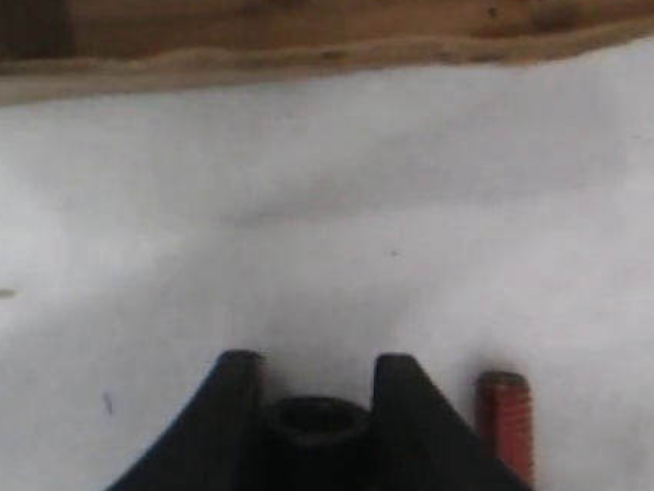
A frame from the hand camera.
Prompt: Could you estimate how far the point at <504, 9> is from the camera? Give it in cm.
Response: around 13.0 cm

Prompt: Could you estimate how far the white tabletop seen at <123, 222> is from the camera? Give it in cm.
Response: around 12.1 cm

Prompt: Could you estimate how far the loose rusty bolt seen at <507, 422> is from the camera? Give it in cm.
Response: around 12.9 cm

Prompt: Could you estimate how far the point at <120, 130> is from the camera? Give it in cm.
Response: around 11.9 cm

Prompt: Could you estimate how far the dark sleeve seen at <317, 441> is from the camera? Give it in cm.
Response: around 10.5 cm

Prompt: Could you estimate how far the point at <555, 344> is from the camera? Give it in cm.
Response: around 13.9 cm

Prompt: What is the Euclidean distance between the white tabletop seen at <123, 222> and the loose rusty bolt seen at <507, 422>? Give it in cm.
Response: around 7.1 cm

Prompt: The dark sleeve seen at <317, 441> from the point at <163, 169>, distance? Give it in cm.
Response: around 4.9 cm

